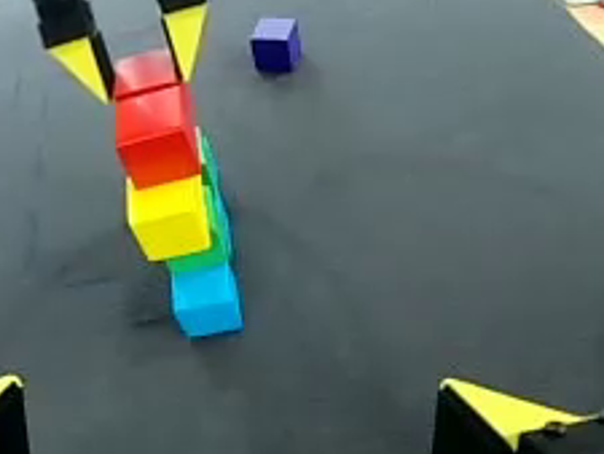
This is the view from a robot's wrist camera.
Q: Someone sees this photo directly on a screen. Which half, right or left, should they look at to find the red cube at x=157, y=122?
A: left
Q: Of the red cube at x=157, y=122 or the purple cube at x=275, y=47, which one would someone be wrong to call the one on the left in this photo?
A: the purple cube
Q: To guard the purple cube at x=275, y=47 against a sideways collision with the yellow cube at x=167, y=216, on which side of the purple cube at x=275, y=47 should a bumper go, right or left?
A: left
